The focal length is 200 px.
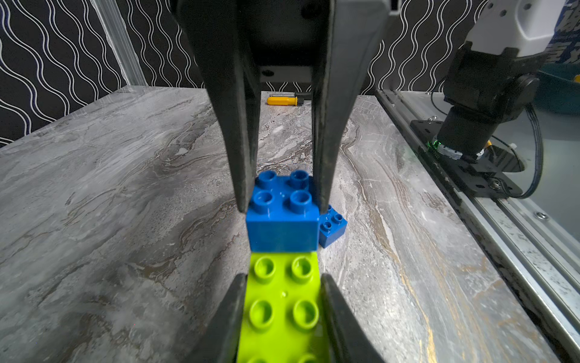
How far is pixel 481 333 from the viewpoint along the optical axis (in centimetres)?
16.4

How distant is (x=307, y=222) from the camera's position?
87 millimetres

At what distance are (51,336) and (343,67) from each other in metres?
0.27

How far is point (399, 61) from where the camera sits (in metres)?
0.55

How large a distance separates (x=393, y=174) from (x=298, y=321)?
29.9 centimetres

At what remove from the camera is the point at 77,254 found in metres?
0.21

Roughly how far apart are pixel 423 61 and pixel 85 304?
762 mm

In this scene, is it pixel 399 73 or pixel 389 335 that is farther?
pixel 399 73

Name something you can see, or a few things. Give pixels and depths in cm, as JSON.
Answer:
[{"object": "yellow-handled screwdriver", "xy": [282, 100], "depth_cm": 49.4}, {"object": "long lime green brick", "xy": [282, 302], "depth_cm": 7.7}]

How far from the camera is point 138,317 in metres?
0.17

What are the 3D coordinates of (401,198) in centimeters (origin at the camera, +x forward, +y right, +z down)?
(27.4, 15.7, 3.4)

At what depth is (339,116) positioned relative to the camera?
0.08 m

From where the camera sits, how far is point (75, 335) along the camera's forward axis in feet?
0.52

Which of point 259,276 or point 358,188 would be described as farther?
point 358,188

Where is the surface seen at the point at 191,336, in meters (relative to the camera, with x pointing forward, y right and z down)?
(0.158, -0.073, 0.121)

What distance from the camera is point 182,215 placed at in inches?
9.69

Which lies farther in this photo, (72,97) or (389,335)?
(72,97)

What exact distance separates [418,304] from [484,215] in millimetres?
166
